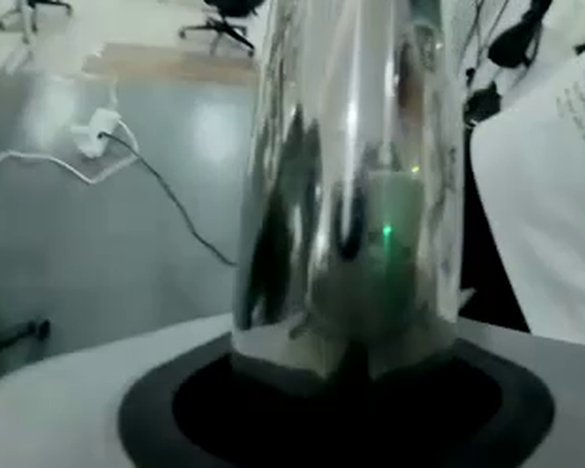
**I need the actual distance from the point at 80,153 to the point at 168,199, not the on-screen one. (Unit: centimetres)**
41.7 cm

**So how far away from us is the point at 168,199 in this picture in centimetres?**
103.9 cm

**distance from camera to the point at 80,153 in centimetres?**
98.6 cm

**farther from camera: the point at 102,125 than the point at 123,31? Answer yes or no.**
no

